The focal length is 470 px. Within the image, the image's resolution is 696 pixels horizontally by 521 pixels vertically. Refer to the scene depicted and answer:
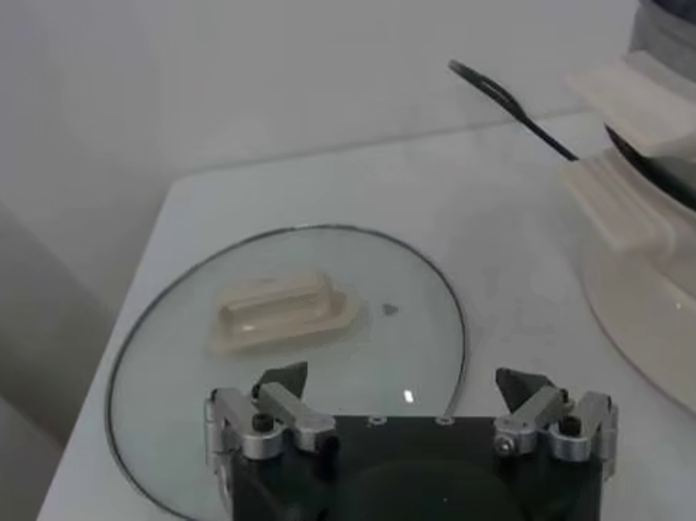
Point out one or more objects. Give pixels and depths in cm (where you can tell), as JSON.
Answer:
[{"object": "round glass lid", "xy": [332, 334]}, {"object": "cream handle", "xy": [274, 312], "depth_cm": 34.1}]

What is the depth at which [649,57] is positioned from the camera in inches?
8.85

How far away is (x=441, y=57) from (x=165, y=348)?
42.0 centimetres

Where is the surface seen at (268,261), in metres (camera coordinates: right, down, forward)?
(-0.074, 0.001, 0.443)

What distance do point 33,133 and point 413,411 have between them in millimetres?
526

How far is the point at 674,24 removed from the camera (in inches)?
8.07

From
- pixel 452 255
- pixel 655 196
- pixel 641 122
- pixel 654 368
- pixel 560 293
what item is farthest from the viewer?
pixel 452 255

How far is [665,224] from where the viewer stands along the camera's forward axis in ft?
0.74

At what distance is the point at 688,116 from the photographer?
18.7 cm

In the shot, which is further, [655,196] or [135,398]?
[135,398]

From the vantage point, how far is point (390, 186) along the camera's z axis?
0.51 meters

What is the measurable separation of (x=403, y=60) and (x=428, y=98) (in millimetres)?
56

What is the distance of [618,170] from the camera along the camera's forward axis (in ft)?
0.87

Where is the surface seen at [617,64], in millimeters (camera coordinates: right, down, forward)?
(137, -100, 227)

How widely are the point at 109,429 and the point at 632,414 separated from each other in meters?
0.36

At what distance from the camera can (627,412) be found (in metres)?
0.29

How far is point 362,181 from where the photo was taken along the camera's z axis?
1.727 ft

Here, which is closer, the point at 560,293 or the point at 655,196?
the point at 655,196
